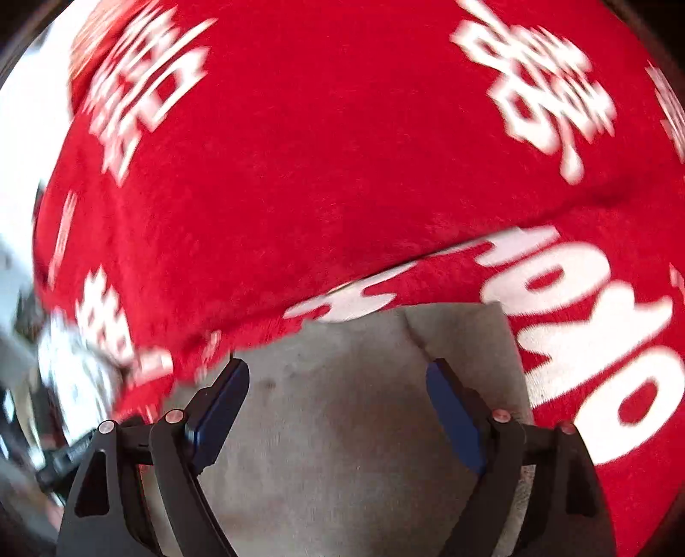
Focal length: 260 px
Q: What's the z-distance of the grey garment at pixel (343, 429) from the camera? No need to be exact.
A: about 0.18 meters
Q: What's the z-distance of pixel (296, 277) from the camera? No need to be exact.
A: about 0.28 meters
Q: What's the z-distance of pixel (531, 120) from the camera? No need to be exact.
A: about 0.14 meters
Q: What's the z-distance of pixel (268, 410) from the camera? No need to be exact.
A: about 0.23 meters
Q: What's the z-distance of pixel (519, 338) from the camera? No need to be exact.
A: about 0.16 meters
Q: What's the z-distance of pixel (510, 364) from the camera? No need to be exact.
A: about 0.13 meters
